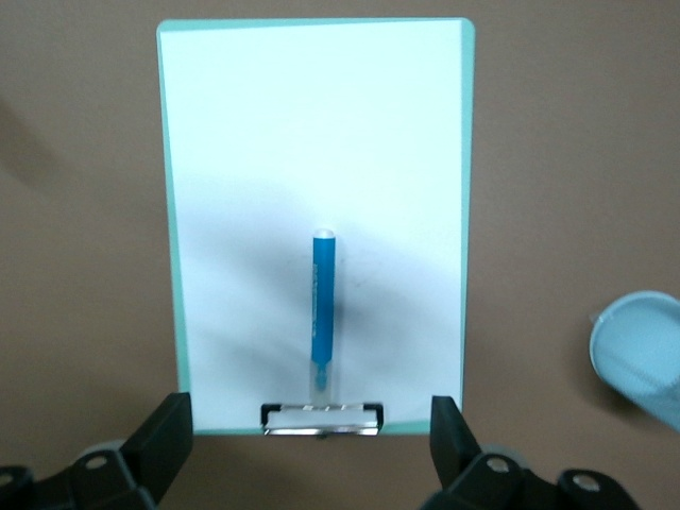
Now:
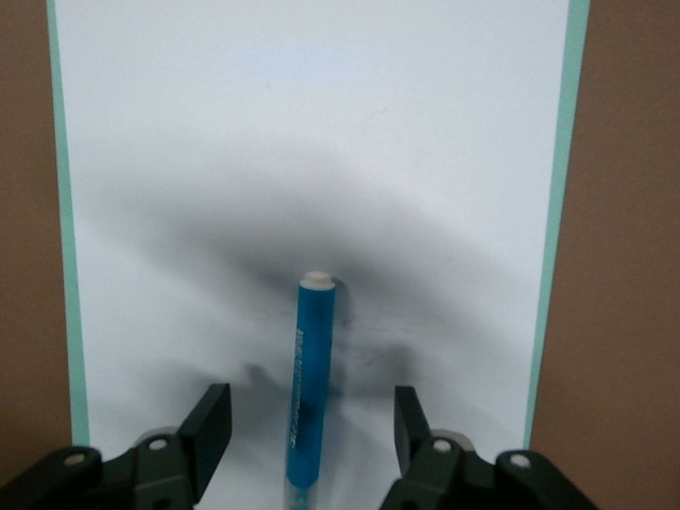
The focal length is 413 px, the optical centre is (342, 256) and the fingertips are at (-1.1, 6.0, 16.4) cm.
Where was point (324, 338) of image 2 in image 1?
[330, 269]
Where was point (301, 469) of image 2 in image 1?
[320, 350]
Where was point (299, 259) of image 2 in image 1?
[312, 221]
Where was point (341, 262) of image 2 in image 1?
[337, 222]
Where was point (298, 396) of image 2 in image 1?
[315, 306]
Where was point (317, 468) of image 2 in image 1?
[330, 350]
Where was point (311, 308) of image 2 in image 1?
[321, 249]
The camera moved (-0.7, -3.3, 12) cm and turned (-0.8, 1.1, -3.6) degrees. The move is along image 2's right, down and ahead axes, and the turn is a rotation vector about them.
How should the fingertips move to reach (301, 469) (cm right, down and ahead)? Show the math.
Match in image 1: (320, 350)
Lens distortion: small
Without the rotation = (320, 350) rotated by (0.8, -1.1, 3.6) degrees = (306, 342)
Parallax in y = 342 - 469 = -127 px
Pixels from centre = 342 - 256 = 86 px
Depth = (focal length * move down - pixels from centre * move ahead) / parallax = (413 * (-3.3) - 86 * 12) / (-127) = (-1362.9 - 1032) / (-127) = -2394.9 / (-127) = 18.9 cm
Right of the camera = (x - centre x) * depth / focal length = (301 - 342) * 18.9 / 413 = -1.9 cm
Down from the camera = (y - centre y) * depth / focal length = (469 - 256) * 18.9 / 413 = 9.7 cm
From the fingertips = (right, down, depth) - fingertips = (-1.9, 9.7, 18.9) - (-1.1, 6.0, 16.4) = (-0.8, 3.7, 2.5) cm
Between the fingers? no
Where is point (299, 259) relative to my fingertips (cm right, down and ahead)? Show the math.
Match in image 1: (312, 221)
Lens distortion: small
Without the rotation = (312, 221) rotated by (0.8, -1.1, 3.6) degrees = (306, 213)
Parallax in y = 213 - 259 = -46 px
Pixels from centre = 213 - 256 = -43 px
Depth = (focal length * move down - pixels from centre * move ahead) / parallax = (413 * (-3.3) - (-43) * 12) / (-46) = (-1362.9 - (-516)) / (-46) = -846.9 / (-46) = 18.4 cm
Right of the camera = (x - centre x) * depth / focal length = (299 - 342) * 18.4 / 413 = -1.9 cm
Down from the camera = (y - centre y) * depth / focal length = (259 - 256) * 18.4 / 413 = 0.1 cm
From the fingertips = (right, down, depth) - fingertips = (-1.9, 0.1, 18.4) - (-1.1, 6.0, 16.4) = (-0.8, -5.9, 2.0) cm
Between the fingers? no
